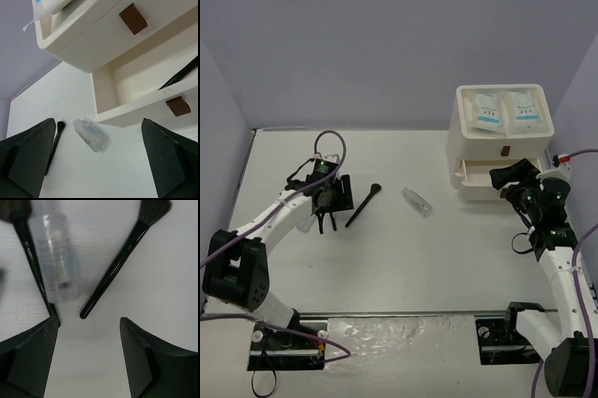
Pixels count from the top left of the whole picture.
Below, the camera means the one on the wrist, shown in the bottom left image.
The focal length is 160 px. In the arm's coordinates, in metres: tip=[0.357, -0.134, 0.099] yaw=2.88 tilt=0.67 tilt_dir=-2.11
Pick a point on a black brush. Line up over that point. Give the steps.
Black brush: pixel (123, 261)
Going straight down, the gripper lands at: (79, 300)
Offset right in the image ≈ 0.057 m
Offset up in the image ≈ 0.053 m
Image right, in the arm's axes = (cos(yaw), sin(yaw)) = (cos(2.88), sin(2.88)) = (-0.966, 0.259)
Image up, in the arm's axes = (-sin(yaw), cos(yaw)) = (-0.259, -0.966)
Move = offset right × image right + offset up × image up = 0.057 × (-0.966, 0.259) + 0.053 × (-0.259, -0.966) = (-0.069, -0.036) m
Goal = tip + move = (0.357, -0.134) + (-0.069, -0.036) = (0.288, -0.170) m
Distance to move = √((-0.069)² + (-0.036)²) = 0.078 m
Lined up before moving (within 0.02 m)? 0.078 ≥ 0.02, so no
